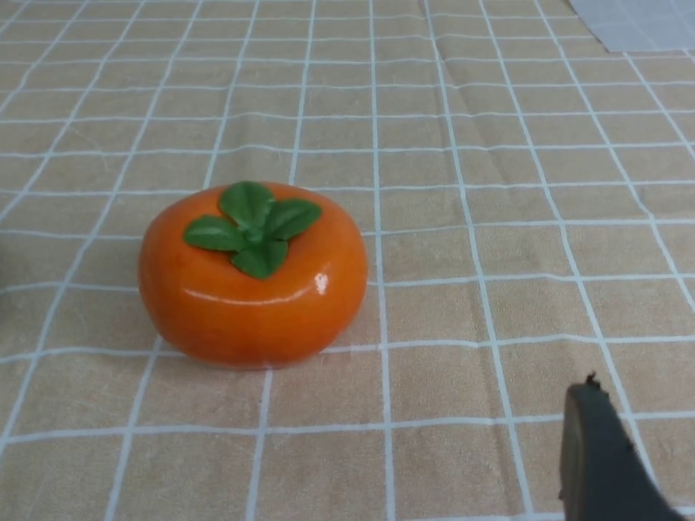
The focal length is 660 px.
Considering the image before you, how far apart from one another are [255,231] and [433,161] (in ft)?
0.537

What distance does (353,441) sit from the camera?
24.6 cm

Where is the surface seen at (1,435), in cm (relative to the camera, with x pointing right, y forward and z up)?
(-12.9, 25.8, -6.6)

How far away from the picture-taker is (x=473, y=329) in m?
0.285

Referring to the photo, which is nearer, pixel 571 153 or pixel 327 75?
pixel 571 153

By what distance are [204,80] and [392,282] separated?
0.243 m

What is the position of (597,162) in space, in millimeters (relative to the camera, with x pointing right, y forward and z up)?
(147, 377, 58)

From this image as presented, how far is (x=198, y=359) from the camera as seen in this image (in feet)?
0.849

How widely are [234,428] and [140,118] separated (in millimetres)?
255

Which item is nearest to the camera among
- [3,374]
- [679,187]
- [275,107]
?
[3,374]

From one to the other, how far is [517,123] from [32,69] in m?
0.344

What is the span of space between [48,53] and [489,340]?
41.0 cm

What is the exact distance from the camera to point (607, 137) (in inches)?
15.66

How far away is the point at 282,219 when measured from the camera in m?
0.258

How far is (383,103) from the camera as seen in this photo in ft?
1.445

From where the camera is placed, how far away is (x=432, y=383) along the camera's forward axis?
0.866 feet

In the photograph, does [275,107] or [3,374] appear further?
[275,107]

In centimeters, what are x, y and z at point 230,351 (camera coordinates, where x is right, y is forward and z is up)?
(-4.3, 24.5, -3.3)

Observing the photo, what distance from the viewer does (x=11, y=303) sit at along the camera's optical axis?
31.0cm

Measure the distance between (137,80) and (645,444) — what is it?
0.400 m

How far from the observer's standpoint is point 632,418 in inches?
9.67

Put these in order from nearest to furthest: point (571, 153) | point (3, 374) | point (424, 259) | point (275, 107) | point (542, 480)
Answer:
point (542, 480), point (3, 374), point (424, 259), point (571, 153), point (275, 107)

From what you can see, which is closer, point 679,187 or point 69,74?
point 679,187
